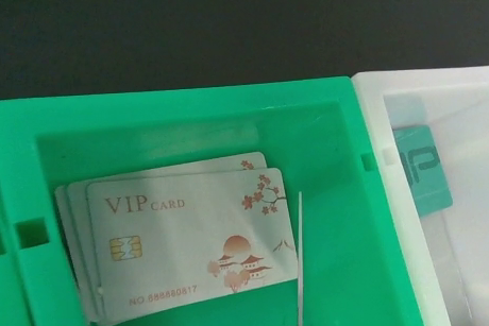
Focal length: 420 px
> Which side of the pale credit card at (181, 240), right or left in the camera view, faces away from the teal card at (419, 155)?
left
> To group a napkin with the teal card at (419, 155), which side of the photo, left or right, should it be placed on?
right
> Leaving out the nearer of the pale credit card at (181, 240) and the teal card at (419, 155) to the camera, is the pale credit card at (181, 240) the one left?
no
